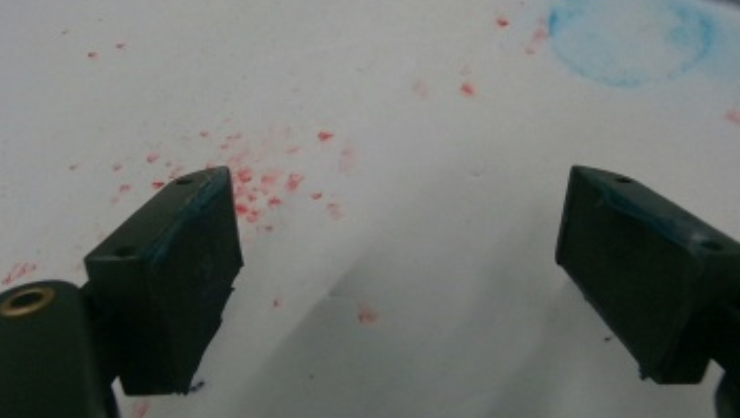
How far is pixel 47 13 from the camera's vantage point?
0.658ft

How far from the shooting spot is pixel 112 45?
0.182 m

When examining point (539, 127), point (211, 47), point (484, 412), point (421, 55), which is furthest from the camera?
point (211, 47)

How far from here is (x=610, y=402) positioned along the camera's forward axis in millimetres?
95

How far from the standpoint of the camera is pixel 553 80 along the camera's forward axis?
136 mm

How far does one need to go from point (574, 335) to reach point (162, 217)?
9.1 cm

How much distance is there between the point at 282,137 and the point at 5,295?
0.087 meters

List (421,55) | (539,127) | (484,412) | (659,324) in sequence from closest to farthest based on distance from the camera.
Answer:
(659,324) < (484,412) < (539,127) < (421,55)

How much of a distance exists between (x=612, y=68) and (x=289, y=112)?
99 millimetres

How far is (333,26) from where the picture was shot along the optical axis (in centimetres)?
16.3

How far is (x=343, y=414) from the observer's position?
10.4 centimetres

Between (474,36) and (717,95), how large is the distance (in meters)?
0.071

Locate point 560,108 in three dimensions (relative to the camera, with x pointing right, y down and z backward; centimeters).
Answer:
(5.5, -2.9, -13.1)

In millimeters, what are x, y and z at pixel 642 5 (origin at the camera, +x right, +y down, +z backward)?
(85, -64, -142)

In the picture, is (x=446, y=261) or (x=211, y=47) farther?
(x=211, y=47)

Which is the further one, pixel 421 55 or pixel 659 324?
pixel 421 55

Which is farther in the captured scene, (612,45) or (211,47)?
(211,47)

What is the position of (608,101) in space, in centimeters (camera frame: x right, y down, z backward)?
(6.8, -3.0, -12.9)

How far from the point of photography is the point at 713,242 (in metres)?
0.068

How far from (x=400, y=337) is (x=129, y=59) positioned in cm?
14.8

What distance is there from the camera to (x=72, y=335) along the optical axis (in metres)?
0.063

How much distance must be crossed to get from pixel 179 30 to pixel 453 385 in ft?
0.531

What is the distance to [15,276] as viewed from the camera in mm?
139
